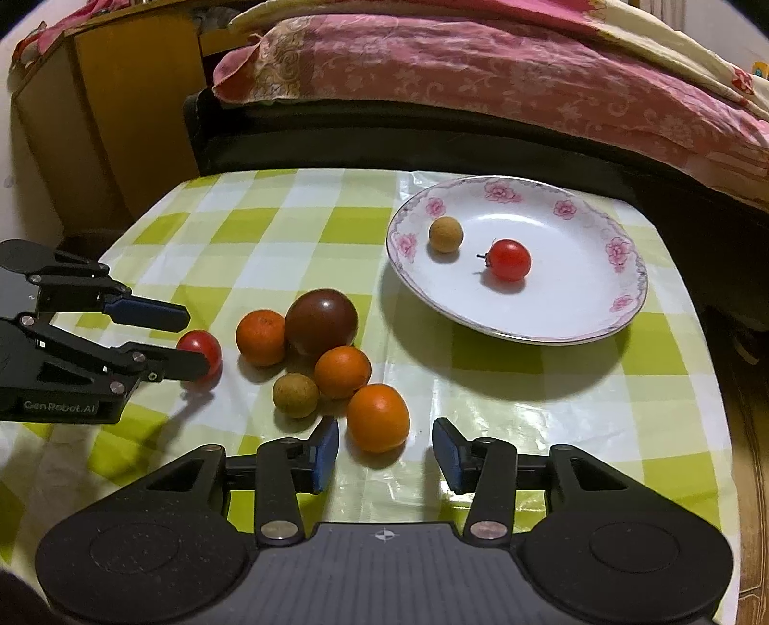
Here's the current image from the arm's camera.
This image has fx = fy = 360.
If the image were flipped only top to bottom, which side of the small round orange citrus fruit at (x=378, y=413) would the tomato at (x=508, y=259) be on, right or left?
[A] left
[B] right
B
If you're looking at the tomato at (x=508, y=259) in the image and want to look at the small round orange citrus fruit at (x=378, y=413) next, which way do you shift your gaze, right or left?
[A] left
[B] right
A
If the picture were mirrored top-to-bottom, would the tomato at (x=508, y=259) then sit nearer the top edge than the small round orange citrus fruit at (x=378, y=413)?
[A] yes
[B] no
B
